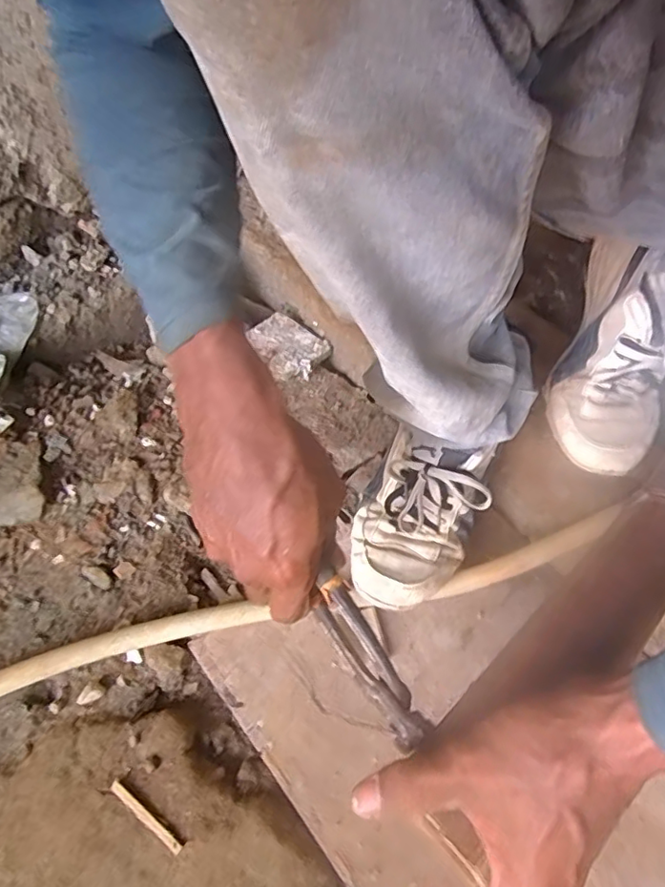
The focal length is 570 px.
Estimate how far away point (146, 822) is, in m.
0.39
